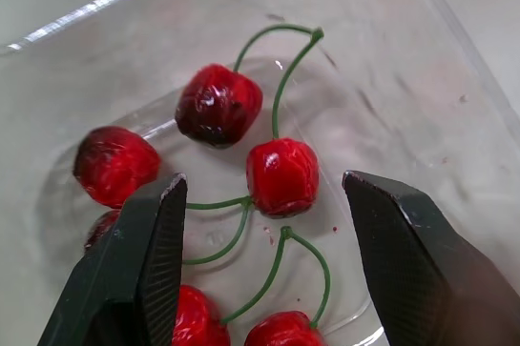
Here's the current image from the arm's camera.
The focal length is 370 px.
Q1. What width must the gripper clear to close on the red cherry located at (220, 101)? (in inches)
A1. 1.2

